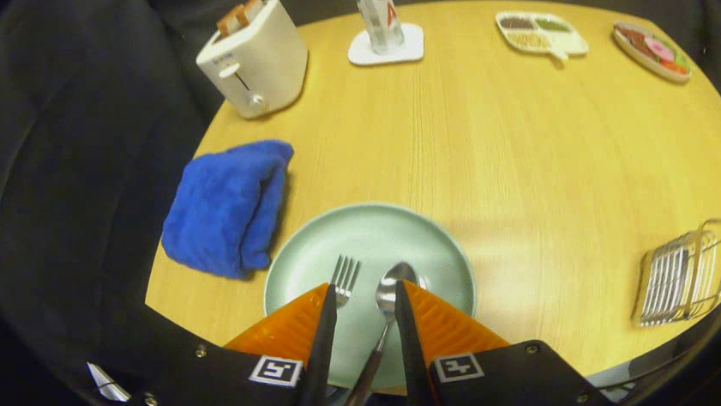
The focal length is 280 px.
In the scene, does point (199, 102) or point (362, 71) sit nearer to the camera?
point (362, 71)

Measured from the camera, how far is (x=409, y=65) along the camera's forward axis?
0.41m

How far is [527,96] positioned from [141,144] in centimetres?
84.7

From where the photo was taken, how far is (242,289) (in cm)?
30.5

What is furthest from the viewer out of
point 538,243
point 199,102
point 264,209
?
point 199,102

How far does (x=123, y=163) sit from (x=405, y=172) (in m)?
0.69

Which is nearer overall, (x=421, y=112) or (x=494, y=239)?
(x=494, y=239)

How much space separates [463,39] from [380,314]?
519 mm

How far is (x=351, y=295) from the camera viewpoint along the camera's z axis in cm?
25.7

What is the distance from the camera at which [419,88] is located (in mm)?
372

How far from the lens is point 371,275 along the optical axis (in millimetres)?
261

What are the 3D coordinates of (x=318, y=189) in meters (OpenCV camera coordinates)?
(-0.051, -0.019, 0.338)

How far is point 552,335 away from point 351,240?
0.23m

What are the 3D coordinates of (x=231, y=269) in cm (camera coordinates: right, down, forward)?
(-14.0, 8.6, 27.7)

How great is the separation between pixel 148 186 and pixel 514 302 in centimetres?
81.3

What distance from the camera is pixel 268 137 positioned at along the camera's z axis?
0.41 meters

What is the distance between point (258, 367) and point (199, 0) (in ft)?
2.67

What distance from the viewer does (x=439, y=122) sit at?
1.093 feet

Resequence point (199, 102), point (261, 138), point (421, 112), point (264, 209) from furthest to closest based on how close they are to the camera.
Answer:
point (199, 102) → point (261, 138) → point (421, 112) → point (264, 209)

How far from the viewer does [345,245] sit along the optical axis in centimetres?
28.0

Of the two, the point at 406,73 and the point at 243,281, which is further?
the point at 406,73

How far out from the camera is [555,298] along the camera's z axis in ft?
0.66

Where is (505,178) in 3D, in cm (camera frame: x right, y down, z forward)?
(15.5, -2.7, 27.3)
